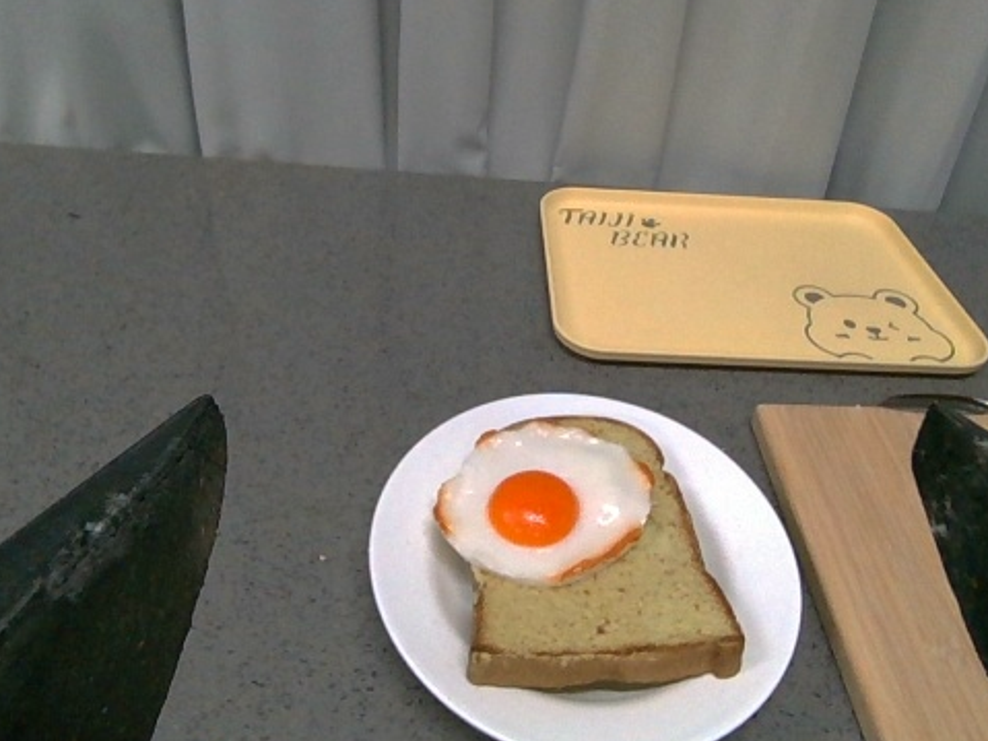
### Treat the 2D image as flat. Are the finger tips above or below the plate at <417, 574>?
Above.

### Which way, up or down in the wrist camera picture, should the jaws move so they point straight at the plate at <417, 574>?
Down.

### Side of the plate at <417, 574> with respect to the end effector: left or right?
Left.

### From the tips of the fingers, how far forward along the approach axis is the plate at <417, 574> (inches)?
6.9 in.

